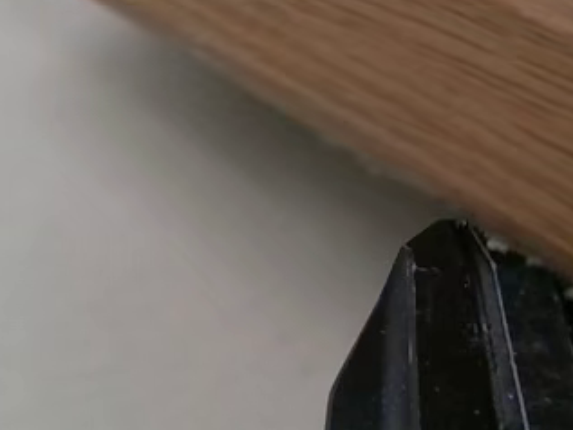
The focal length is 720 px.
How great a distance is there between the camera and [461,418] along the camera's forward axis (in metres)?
0.059

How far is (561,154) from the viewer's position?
0.061 meters

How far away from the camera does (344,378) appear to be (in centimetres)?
7.0

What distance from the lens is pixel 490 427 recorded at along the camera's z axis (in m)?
0.059

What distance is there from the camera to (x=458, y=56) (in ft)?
0.208

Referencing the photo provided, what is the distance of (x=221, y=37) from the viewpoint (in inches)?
3.00

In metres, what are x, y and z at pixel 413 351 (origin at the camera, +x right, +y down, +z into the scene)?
(0.012, 0.013, 0.066)

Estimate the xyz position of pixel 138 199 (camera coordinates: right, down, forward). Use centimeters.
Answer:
(-2.2, -0.2, 11.4)

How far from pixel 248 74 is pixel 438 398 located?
3.8 cm

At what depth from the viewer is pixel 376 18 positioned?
6.6cm

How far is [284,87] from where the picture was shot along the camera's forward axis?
0.244ft

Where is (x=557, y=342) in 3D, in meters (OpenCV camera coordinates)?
(0.025, 0.012, 0.064)

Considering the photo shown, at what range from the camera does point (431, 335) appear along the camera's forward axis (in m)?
0.067

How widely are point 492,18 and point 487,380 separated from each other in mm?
32

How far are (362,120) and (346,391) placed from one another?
0.026 meters

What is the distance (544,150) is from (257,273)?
2.16 inches
